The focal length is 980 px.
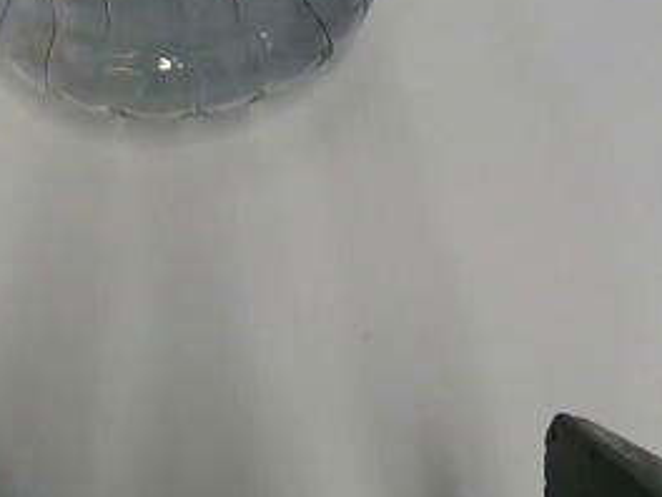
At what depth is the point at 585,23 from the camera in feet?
0.883

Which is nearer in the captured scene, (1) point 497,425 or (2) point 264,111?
(1) point 497,425

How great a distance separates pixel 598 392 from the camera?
0.698 feet

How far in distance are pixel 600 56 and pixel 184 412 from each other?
0.467 ft

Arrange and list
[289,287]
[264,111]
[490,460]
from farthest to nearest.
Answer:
[264,111], [289,287], [490,460]

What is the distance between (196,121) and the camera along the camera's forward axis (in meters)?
0.252

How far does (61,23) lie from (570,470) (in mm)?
156

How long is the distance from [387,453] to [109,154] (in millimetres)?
104

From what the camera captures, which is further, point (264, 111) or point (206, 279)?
point (264, 111)

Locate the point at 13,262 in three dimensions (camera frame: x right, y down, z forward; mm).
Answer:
(-76, 3, 230)

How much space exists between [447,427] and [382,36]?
11.1 cm

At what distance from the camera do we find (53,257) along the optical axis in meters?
0.230

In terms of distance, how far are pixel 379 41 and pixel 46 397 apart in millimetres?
127

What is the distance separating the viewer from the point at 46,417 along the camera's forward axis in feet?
0.686

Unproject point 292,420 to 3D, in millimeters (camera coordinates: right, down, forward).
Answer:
(-9, 37, 209)

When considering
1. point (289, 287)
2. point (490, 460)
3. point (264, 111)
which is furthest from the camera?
point (264, 111)

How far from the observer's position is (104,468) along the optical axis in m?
0.203

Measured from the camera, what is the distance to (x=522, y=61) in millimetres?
262

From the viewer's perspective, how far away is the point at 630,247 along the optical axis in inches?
9.14

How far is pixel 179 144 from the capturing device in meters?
0.248

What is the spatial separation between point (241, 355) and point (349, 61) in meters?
0.089

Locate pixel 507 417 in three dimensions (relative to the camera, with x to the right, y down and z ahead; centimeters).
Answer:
(3.7, 3.6, 21.0)

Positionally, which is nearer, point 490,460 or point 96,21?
point 490,460
